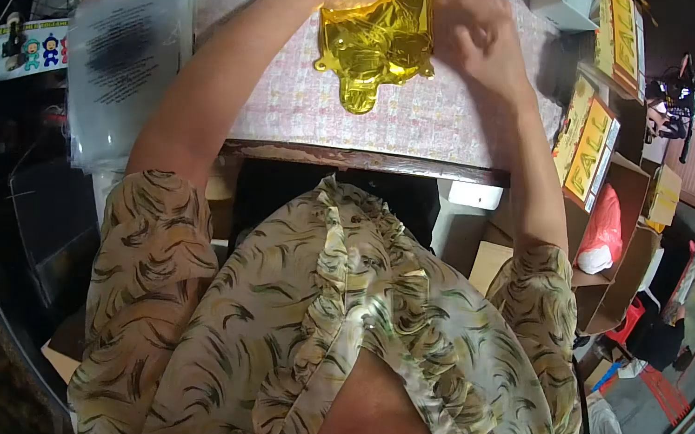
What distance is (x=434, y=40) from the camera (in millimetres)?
294

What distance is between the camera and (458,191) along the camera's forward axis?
0.96 m

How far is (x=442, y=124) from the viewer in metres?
0.33

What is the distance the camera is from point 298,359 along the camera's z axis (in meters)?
0.16

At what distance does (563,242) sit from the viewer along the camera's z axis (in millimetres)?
297

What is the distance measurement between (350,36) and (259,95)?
0.423 ft

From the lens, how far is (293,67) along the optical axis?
0.30 metres

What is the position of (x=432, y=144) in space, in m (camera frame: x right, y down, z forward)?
(0.106, -0.090, 0.340)

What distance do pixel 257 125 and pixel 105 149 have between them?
0.22 metres

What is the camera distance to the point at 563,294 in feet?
0.84

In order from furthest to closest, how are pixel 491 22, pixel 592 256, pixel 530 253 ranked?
1. pixel 592 256
2. pixel 530 253
3. pixel 491 22

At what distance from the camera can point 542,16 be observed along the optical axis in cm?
27.6

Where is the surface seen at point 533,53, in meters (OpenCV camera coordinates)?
(0.277, -0.230, 0.301)

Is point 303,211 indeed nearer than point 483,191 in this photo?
Yes

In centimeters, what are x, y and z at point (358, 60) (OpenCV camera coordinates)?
(1.5, -18.2, 29.9)

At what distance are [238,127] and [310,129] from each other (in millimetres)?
85

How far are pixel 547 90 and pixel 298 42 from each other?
363 mm

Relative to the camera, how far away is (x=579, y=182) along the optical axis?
0.37 metres

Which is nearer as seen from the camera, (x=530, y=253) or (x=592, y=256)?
(x=530, y=253)

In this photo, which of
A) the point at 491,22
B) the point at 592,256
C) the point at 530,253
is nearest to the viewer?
the point at 491,22

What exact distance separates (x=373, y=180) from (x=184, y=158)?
30.8 cm

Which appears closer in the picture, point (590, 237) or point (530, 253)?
point (530, 253)

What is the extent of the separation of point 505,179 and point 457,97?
0.448ft
